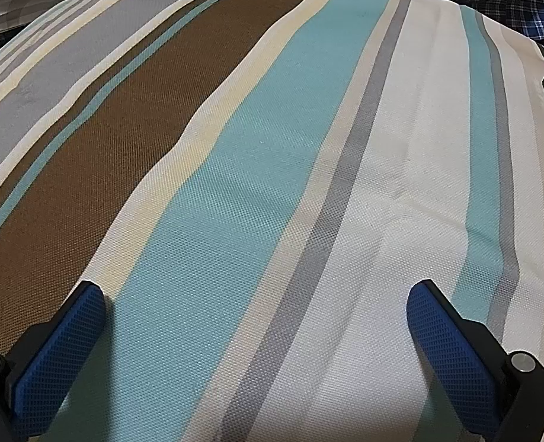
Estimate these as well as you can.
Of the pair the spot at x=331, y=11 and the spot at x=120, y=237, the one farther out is the spot at x=331, y=11.
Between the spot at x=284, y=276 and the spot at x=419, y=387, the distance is 59 millimeters.
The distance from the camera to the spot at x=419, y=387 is 102 millimeters.
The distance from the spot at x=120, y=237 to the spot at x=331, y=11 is 200 millimeters.
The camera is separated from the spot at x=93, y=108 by 158 millimeters.
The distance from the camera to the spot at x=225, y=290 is 116 millimeters.
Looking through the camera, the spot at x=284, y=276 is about 119 millimeters away.
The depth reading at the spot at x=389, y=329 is 111 millimeters.
